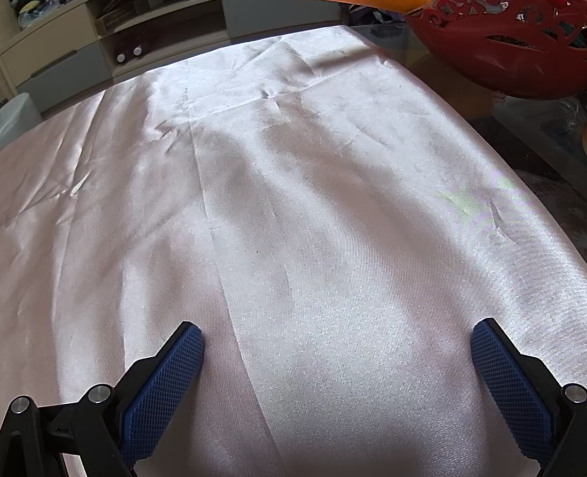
Between pixel x=470, y=285 and pixel x=536, y=78, the lens is nearest to pixel x=470, y=285.
Looking through the camera, pixel x=435, y=211 is about 5.0 inches away.
A string stretched from pixel x=470, y=285 to pixel x=435, y=211 would measure 1.4 inches.
Straight-line distance, pixel x=193, y=345 to pixel x=97, y=77: 55.6 inches.
By my estimate, pixel x=193, y=345 is 4.0 inches from the camera.
Pixel x=97, y=77 lies at roughly 41.6 inches from the camera.
